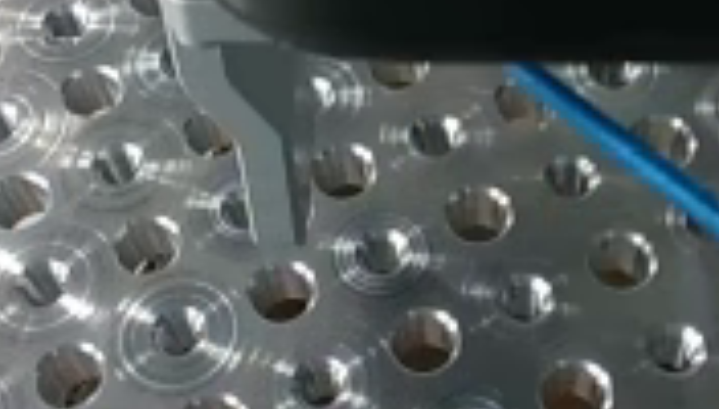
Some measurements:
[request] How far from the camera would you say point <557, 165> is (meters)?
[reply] Around 0.173 meters.
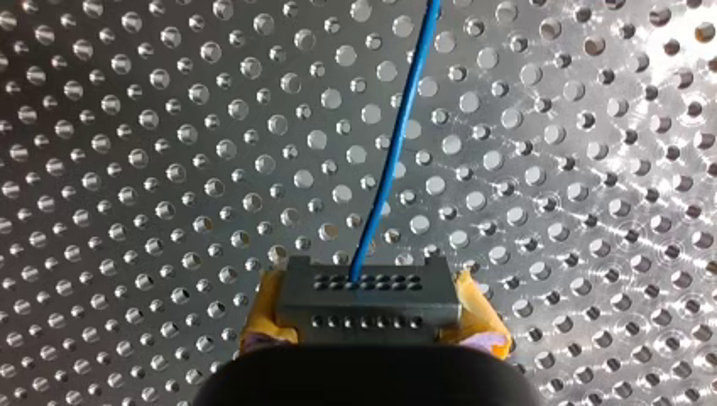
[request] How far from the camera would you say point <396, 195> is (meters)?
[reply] Around 0.242 meters.
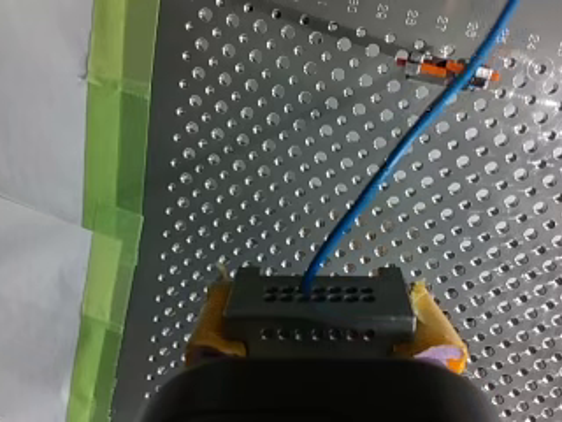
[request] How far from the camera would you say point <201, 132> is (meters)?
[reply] Around 0.405 meters.
